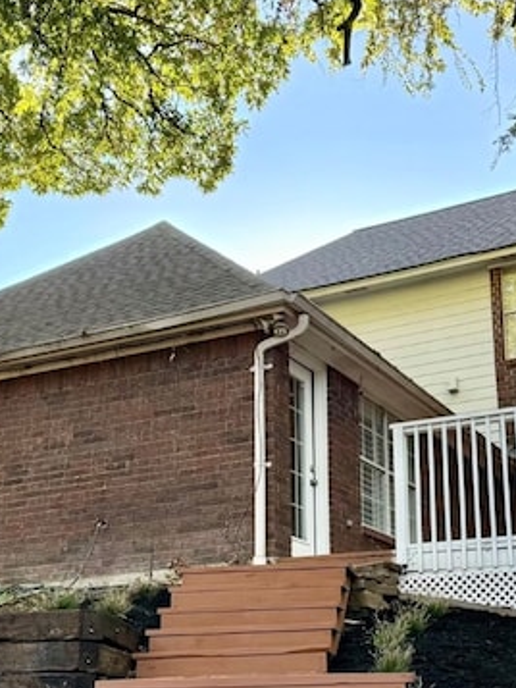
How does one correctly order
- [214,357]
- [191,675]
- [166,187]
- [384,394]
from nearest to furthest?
1. [191,675]
2. [214,357]
3. [384,394]
4. [166,187]

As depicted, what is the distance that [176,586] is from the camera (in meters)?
8.07

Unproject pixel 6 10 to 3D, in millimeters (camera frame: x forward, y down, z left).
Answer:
(11503, -3287, 2497)

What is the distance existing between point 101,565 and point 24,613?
11.6 feet

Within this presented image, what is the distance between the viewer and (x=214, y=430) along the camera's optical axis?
32.0 ft

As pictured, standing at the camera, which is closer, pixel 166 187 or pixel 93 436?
pixel 93 436

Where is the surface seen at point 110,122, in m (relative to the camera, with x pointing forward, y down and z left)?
(13.23, -2.55, 1.71)

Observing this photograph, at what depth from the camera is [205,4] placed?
478 inches

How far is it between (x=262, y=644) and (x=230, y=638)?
9.9 inches

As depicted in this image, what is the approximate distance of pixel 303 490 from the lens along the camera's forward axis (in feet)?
33.2

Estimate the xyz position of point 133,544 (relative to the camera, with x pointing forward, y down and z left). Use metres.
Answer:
(9.80, 1.82, 1.12)

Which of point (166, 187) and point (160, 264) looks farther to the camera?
point (166, 187)

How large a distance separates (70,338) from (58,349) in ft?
0.63

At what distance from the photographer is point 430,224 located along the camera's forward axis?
58.3 ft

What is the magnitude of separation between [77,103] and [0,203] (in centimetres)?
318

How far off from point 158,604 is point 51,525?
280cm

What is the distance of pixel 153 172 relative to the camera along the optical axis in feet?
46.8

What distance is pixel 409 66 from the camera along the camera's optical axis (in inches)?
485

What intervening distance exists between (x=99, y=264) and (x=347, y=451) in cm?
413

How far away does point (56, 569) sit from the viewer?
1011cm

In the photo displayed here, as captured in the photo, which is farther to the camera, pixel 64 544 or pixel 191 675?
pixel 64 544

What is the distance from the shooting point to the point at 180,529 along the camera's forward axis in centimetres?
960

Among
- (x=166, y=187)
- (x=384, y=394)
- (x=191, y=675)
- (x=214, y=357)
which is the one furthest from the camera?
(x=166, y=187)
